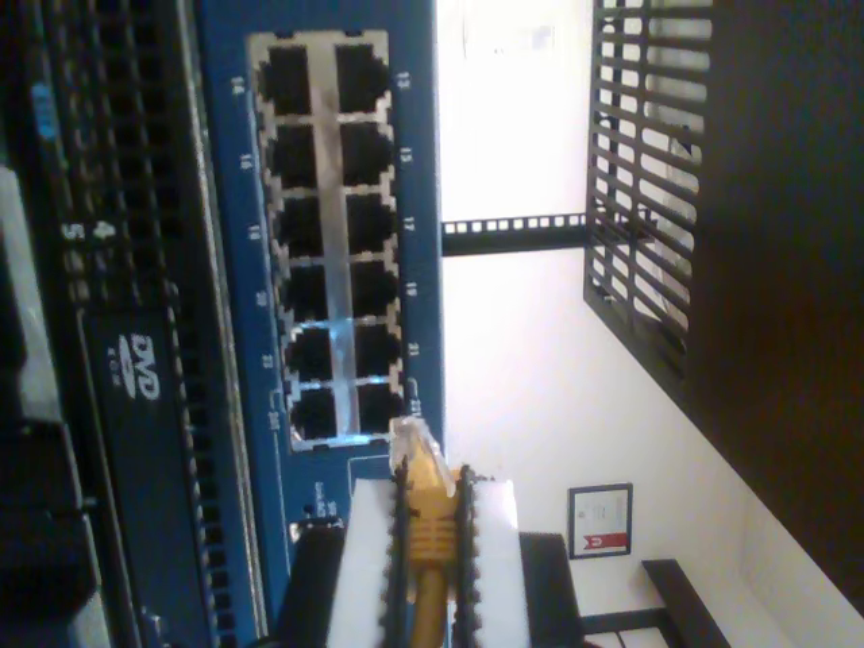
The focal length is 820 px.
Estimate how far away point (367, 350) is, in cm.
17.8
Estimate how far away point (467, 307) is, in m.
3.261
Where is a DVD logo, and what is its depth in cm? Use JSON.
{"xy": [137, 370], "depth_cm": 16.1}
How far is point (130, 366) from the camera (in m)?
0.160
